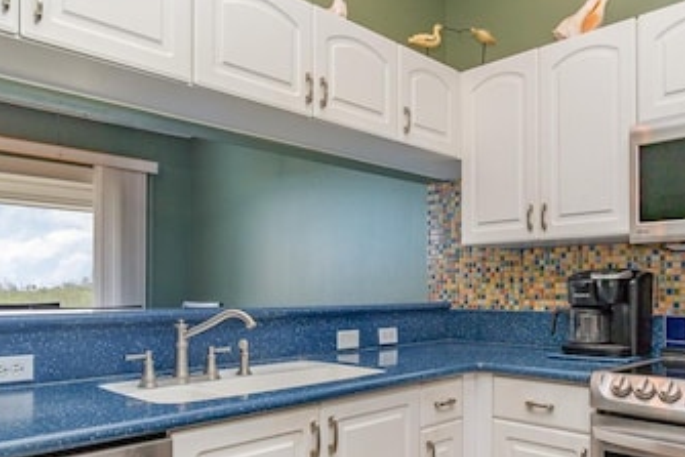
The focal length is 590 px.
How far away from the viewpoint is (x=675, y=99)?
193 centimetres

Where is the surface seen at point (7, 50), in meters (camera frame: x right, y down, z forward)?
(-0.83, -0.43, 1.62)

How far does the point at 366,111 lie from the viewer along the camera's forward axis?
2.25 meters

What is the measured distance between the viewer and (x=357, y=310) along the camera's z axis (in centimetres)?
252

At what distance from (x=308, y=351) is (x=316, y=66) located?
3.52ft

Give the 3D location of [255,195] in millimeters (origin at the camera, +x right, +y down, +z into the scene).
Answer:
(-397, -141, 2862)

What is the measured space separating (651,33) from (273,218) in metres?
1.80

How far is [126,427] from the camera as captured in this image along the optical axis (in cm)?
123

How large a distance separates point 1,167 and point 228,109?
2.74 feet

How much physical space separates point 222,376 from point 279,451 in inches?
21.6

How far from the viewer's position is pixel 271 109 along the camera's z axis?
79.5 inches

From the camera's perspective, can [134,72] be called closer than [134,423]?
No

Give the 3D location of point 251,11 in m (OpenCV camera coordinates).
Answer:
(-0.27, -0.66, 1.94)

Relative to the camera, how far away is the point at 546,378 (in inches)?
73.1

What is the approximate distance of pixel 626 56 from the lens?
2076mm

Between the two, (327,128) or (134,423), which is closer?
(134,423)

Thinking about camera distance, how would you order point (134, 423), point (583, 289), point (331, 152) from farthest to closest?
point (331, 152), point (583, 289), point (134, 423)

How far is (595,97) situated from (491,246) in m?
0.83

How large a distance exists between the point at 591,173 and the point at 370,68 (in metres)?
0.92

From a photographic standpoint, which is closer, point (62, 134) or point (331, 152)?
point (62, 134)

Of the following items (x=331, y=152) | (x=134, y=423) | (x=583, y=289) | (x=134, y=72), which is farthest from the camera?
(x=331, y=152)

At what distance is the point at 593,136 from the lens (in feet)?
7.02

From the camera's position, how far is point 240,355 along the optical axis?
2.06 meters
